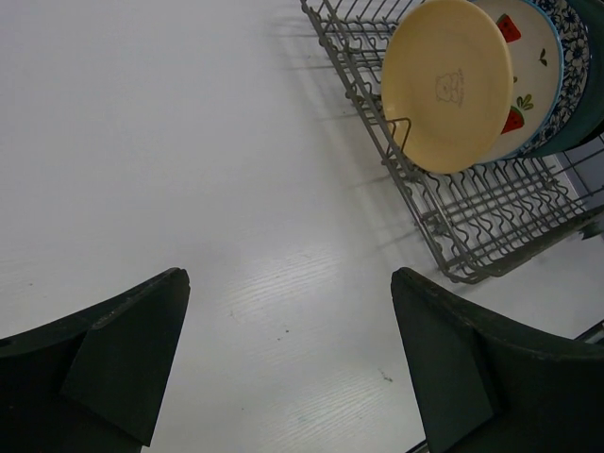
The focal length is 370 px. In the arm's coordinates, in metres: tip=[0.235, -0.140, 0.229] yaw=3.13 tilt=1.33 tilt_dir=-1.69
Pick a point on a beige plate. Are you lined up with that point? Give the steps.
Beige plate: at (447, 77)
Going straight down, the gripper lands at: (209, 341)
Error right in the image ≈ 0.223 m
Error up in the image ≈ 0.284 m
Image right, in the arm's axes = (cos(yaw), sin(yaw)) = (cos(3.13), sin(3.13)) = (-1.000, 0.012)
Image up, in the arm's axes = (-sin(yaw), cos(yaw)) = (-0.012, -1.000)
Move = error right × image right + error up × image up = 0.223 × (-1.000, 0.012) + 0.284 × (-0.012, -1.000) = (-0.226, -0.281) m
Target = tip + move = (0.235, -0.140) + (-0.226, -0.281) = (0.009, -0.421) m
Length of the move = √((-0.226)² + (-0.281)²) = 0.361 m
Lined up (within 0.02 m)? 0.361 ≥ 0.02, so no
